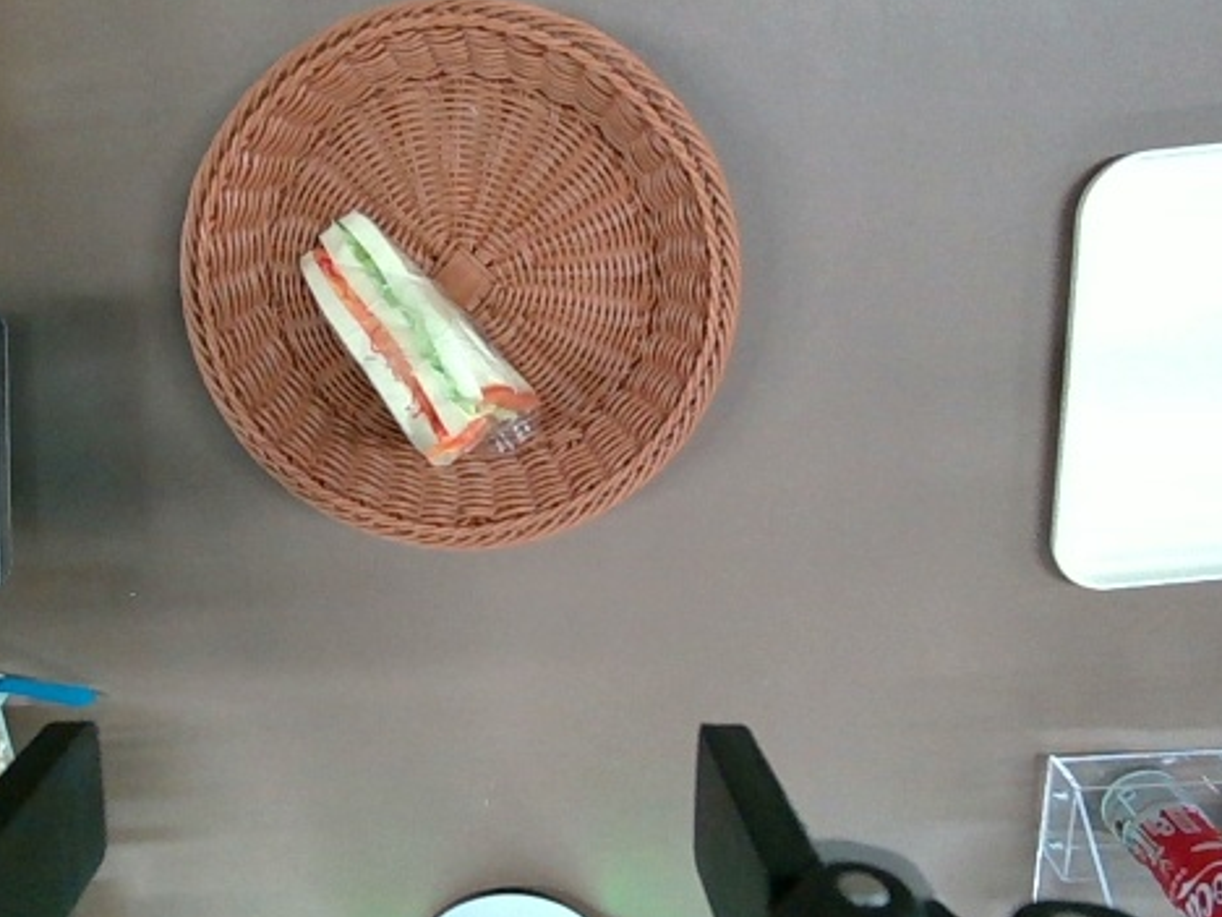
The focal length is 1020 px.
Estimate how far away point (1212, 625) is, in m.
0.639
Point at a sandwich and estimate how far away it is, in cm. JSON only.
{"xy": [416, 340], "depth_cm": 50.9}
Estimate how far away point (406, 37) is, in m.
0.502
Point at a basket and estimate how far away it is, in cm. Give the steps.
Location: (607, 168)
Endpoints: (181, 273), (740, 273)
Span in pixels = 740 − 181 = 559 px
Physical span ≈ 29.4 cm
Depth = focal length × physical span ÷ span in pixels = 1020 × 29.4 ÷ 559 = 53.6 cm
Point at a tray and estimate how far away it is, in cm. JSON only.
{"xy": [1207, 364], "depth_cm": 58.2}
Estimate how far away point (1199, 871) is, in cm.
60.2
